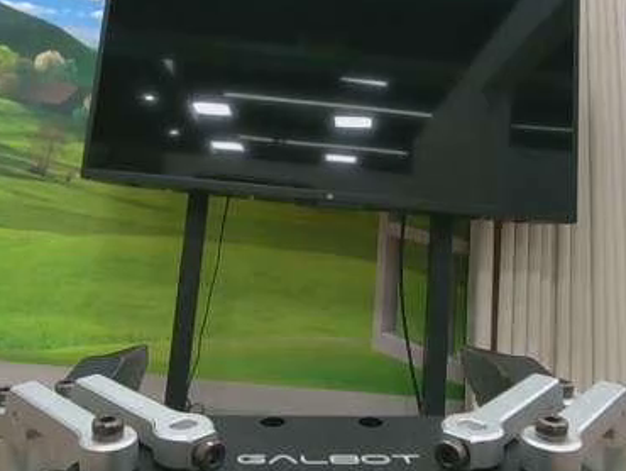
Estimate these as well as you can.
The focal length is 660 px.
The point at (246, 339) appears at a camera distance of 1.46 meters.
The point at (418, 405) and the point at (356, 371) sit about 0.17 meters from each other.
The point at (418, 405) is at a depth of 1.38 meters.
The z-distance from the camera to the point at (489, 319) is 1.40 meters.
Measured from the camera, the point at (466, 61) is 1.32 meters away.
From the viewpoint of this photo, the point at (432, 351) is 1.37 meters away.
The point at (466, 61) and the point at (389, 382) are 0.70 meters apart.
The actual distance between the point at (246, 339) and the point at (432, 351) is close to 0.40 meters.
